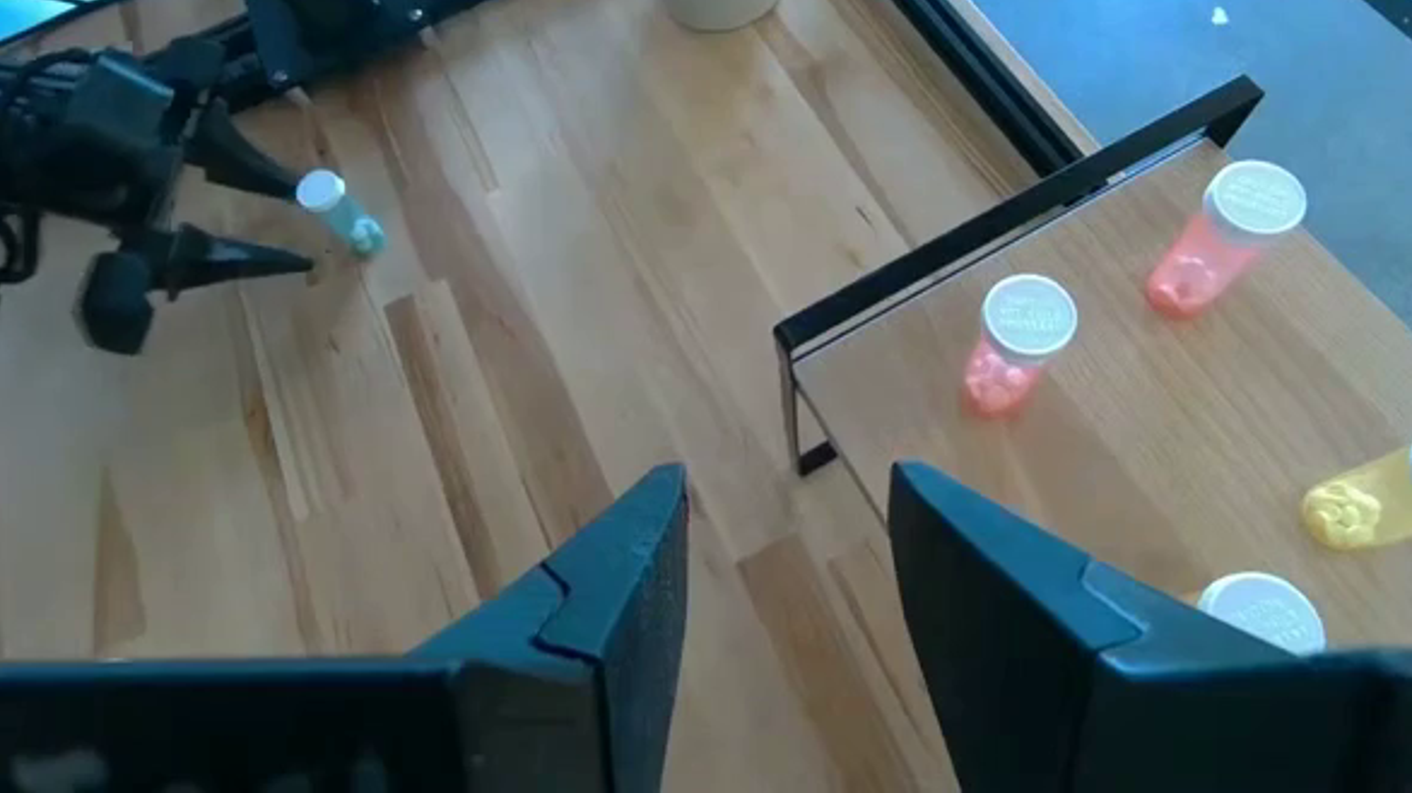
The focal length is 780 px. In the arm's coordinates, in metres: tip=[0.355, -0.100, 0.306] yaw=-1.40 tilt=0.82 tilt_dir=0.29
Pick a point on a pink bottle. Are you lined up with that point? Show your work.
Pink bottle: at (1254, 198)
Where the gripper would land if lowered straight down: (831, 667)
Gap right in the image: about 0.138 m
Gap up in the image: about 0.115 m
Image right, in the arm's axes = (cos(yaw), sin(yaw)) = (cos(-1.40), sin(-1.40)) = (0.170, -0.985)
Image up, in the arm's axes = (-sin(yaw), cos(yaw)) = (0.985, 0.170)
Move = gap right * image right + gap up * image up = 0.138 * (0.170, -0.985) + 0.115 * (0.985, 0.170) = (0.137, -0.116) m
New position = tip + move = (0.355, -0.100) + (0.137, -0.116) = (0.492, -0.216) m
Length of the move = sqrt(0.137^2 + (-0.116)^2) = 0.180 m
Lined up (within 0.02 m)? 0.180 >= 0.02, so no
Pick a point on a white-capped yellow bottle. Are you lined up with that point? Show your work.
White-capped yellow bottle: at (1410, 495)
Where the gripper would land if lowered straight down: (831, 667)
Gap right in the image: about 0.161 m
Gap up in the image: about 0.027 m
Image right, in the arm's axes = (cos(yaw), sin(yaw)) = (cos(-1.40), sin(-1.40)) = (0.170, -0.985)
Image up, in the arm's axes = (-sin(yaw), cos(yaw)) = (0.985, 0.170)
Move = gap right * image right + gap up * image up = 0.161 * (0.170, -0.985) + 0.027 * (0.985, 0.170) = (0.054, -0.154) m
New position = tip + move = (0.355, -0.100) + (0.054, -0.154) = (0.409, -0.254) m
Length of the move = sqrt(0.054^2 + (-0.154)^2) = 0.163 m
Lined up (within 0.02 m)? 0.163 >= 0.02, so no
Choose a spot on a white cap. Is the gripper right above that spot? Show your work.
White cap: at (1254, 601)
Where the gripper would land if lowered straight down: (831, 667)
Gap right in the image: about 0.107 m
Gap up in the image: about -0.001 m
Image right, in the arm's axes = (cos(yaw), sin(yaw)) = (cos(-1.40), sin(-1.40)) = (0.170, -0.985)
Image up, in the arm's axes = (-sin(yaw), cos(yaw)) = (0.985, 0.170)
Move = gap right * image right + gap up * image up = 0.107 * (0.170, -0.985) + (-0.001) * (0.985, 0.170) = (0.017, -0.106) m
New position = tip + move = (0.355, -0.100) + (0.017, -0.106) = (0.372, -0.206) m
Length of the move = sqrt(0.017^2 + (-0.106)^2) = 0.107 m
Lined up (within 0.02 m)? 0.107 >= 0.02, so no
